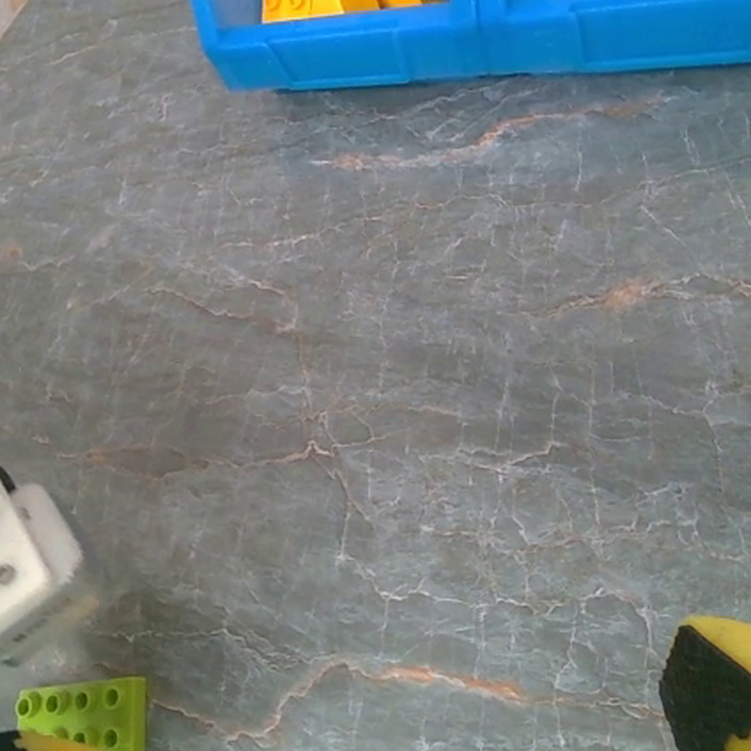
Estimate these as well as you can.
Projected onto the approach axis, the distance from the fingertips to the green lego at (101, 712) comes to 14 cm.
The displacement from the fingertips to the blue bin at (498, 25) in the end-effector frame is 8 cm right, 8 cm up and 28 cm forward.
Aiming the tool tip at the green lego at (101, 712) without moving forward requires 10 cm left and 19 cm down.
